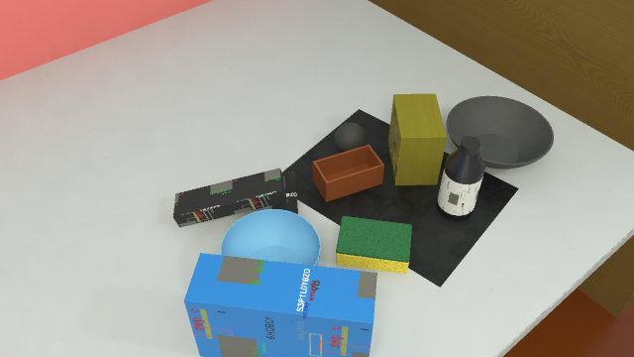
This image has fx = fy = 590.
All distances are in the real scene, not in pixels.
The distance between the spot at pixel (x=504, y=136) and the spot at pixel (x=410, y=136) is 25.8 cm.
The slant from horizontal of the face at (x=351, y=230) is 0 deg.
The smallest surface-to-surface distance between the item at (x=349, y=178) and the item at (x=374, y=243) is 6.7 cm.
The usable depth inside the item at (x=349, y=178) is 4.2 cm.
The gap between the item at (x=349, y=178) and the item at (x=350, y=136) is 1.8 cm.
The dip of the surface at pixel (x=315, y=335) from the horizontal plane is 90 deg.
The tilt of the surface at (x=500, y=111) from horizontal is 51 deg.
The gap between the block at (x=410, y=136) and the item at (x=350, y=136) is 4.6 cm.
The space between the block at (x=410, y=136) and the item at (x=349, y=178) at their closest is 2.2 cm.
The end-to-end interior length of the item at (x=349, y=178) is 10.1 cm.
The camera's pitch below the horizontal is 46 deg.
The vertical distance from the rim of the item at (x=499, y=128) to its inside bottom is 5.3 cm.
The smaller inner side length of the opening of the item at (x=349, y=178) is 5.0 cm.
